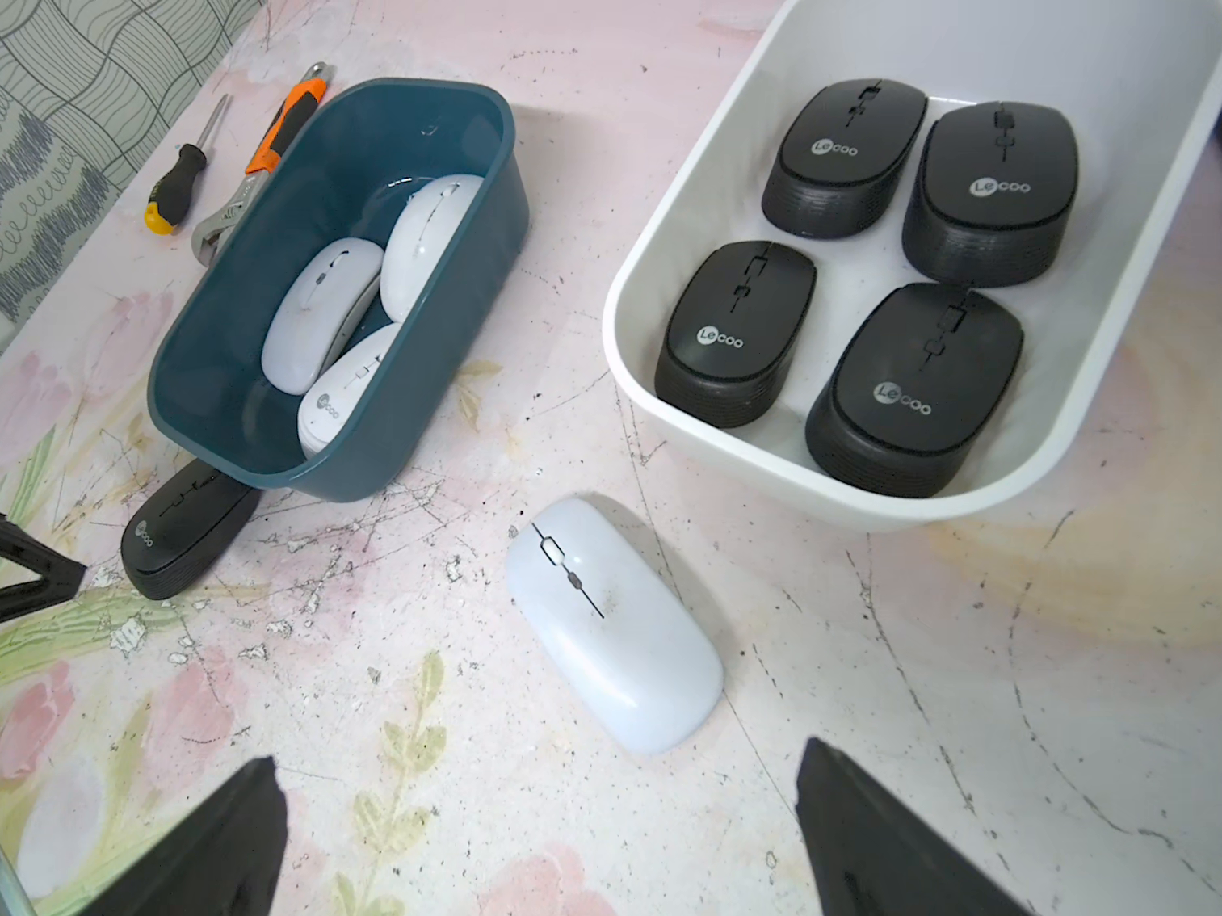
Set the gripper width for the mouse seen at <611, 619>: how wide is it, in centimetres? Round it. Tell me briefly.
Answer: The mouse seen at <611, 619> has a width of 6 cm.
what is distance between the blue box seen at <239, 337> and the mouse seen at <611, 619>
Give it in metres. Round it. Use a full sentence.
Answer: The mouse seen at <611, 619> lies at a distance from the blue box seen at <239, 337> of about 0.29 m.
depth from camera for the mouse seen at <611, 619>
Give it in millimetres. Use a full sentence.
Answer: The estimated depth of the mouse seen at <611, 619> from the camera is 228 mm.
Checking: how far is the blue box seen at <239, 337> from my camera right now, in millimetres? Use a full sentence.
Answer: The blue box seen at <239, 337> has a depth from the camera of 352 mm.
